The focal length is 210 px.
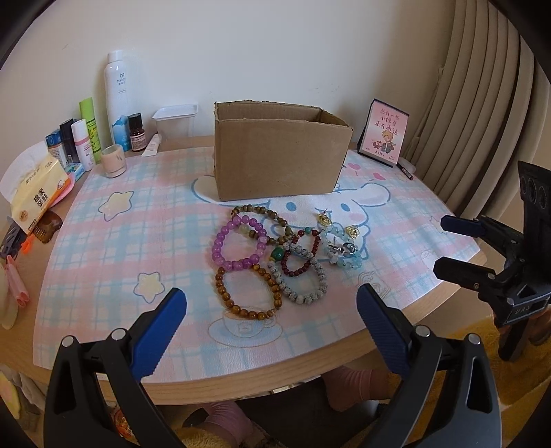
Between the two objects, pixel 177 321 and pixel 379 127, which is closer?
pixel 177 321

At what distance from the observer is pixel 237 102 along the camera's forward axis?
259mm

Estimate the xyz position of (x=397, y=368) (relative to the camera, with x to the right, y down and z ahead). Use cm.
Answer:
(4.7, 5.1, 5.6)

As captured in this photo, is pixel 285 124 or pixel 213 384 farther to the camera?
pixel 285 124

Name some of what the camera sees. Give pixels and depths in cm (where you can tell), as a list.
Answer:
- tissue pack [38,193]
- picture card [386,134]: 42.4 cm
- small cup [114,160]: 26.6 cm
- open cardboard box [279,155]: 24.6 cm

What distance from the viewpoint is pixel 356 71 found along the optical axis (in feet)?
1.329

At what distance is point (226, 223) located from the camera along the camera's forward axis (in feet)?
0.818

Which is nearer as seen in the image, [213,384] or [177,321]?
[177,321]

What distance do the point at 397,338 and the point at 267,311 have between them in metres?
0.135

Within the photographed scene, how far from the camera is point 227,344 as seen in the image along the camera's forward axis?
0.155 meters

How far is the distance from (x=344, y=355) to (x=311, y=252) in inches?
4.69

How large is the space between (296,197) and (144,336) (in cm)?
26.9

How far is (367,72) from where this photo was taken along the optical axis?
41.0 cm

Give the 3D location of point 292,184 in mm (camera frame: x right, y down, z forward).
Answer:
(28, -65, 285)

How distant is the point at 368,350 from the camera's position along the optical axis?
0.166m

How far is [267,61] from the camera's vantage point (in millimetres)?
358

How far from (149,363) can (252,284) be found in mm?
141

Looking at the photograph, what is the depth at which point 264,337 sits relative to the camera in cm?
16.5
